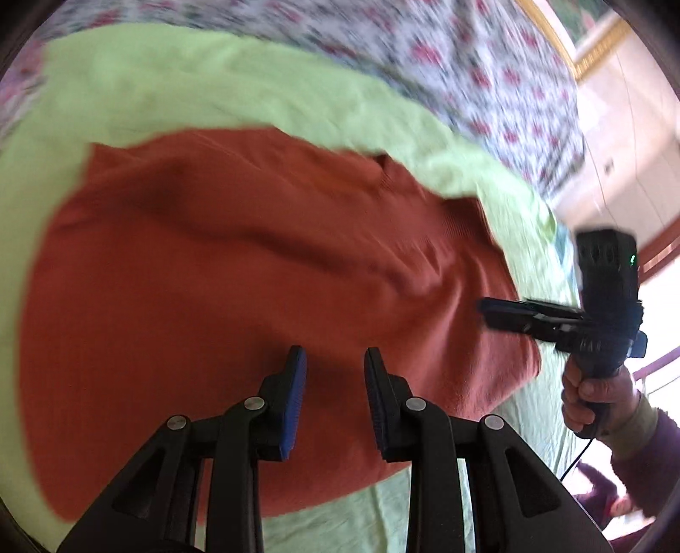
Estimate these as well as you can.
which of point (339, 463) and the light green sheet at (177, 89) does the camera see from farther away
The light green sheet at (177, 89), it's more distant.
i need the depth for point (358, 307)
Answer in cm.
Somewhere near 17.4 cm.
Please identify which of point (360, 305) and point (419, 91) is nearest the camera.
It looks like point (360, 305) is nearer.
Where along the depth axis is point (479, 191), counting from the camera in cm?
That's 42.1 cm.
